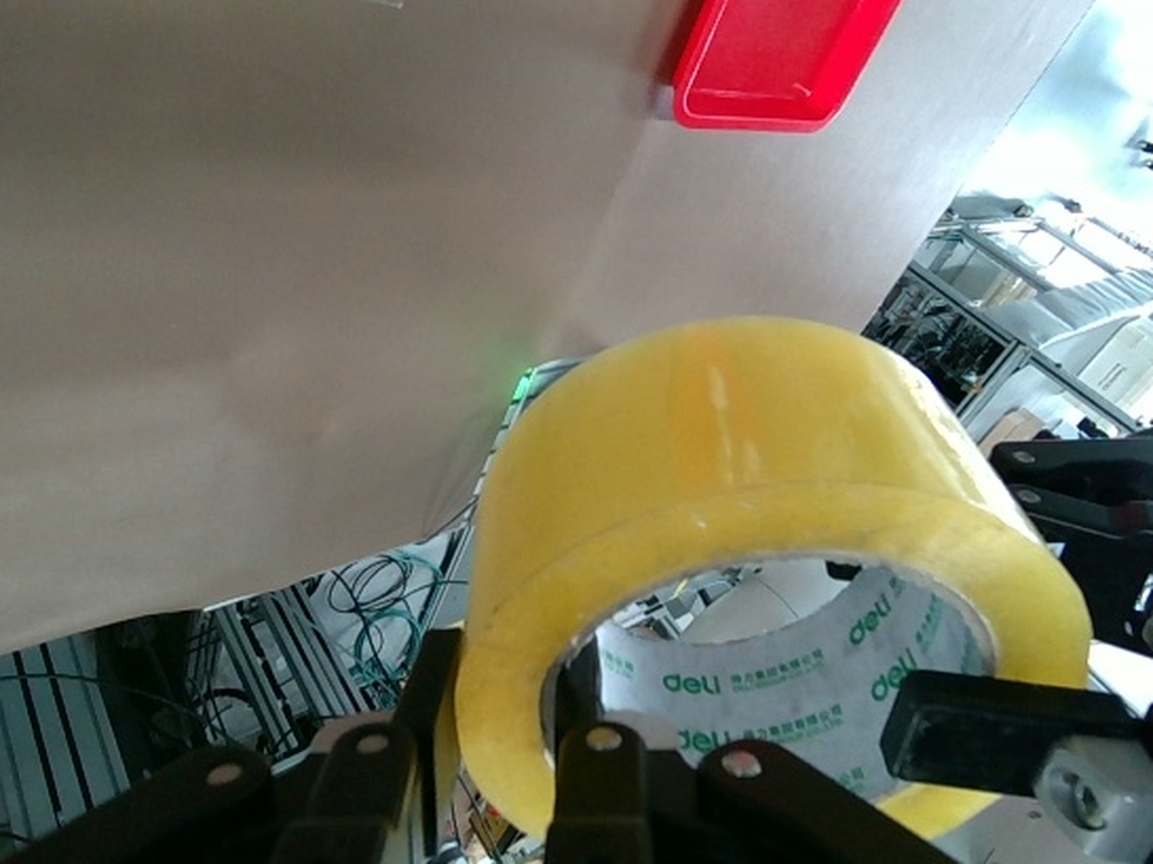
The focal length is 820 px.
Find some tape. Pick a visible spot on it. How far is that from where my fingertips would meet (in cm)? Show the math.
Where the fingertips would meet: pixel (510, 675), depth ≈ 16.4 cm
Tape: pixel (740, 440), depth ≈ 12.0 cm
Forward = object depth − fingertip depth = 12.0 − 16.4 = -4.4 cm
Right of the fingertips ≈ 3.6 cm
Down from the fingertips ≈ -5.1 cm
Total distance = √(forward² + right² + down²) = √((-4.4)² + 3.6² + (-5.1)²) = 7.6 cm
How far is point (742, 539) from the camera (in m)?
0.116
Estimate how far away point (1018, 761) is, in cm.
14.7
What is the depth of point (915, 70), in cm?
98.1
